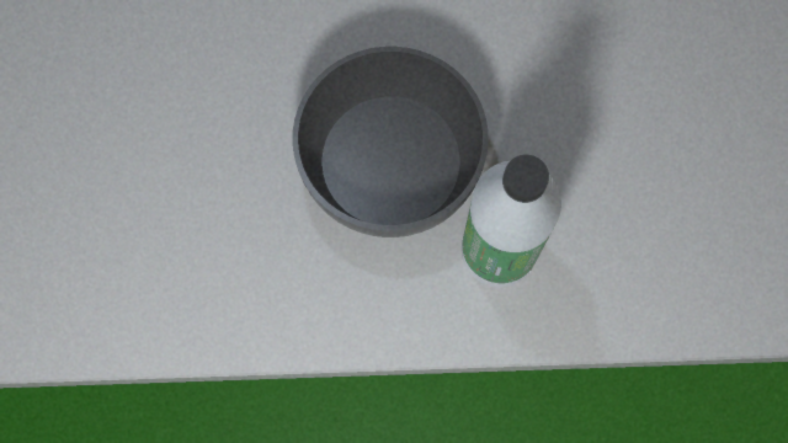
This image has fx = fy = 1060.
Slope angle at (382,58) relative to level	86°
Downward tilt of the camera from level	74°
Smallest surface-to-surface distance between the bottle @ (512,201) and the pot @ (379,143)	0.9 cm
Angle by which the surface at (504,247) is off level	89°
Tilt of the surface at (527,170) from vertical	90°
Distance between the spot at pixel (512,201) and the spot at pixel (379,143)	22.5 cm
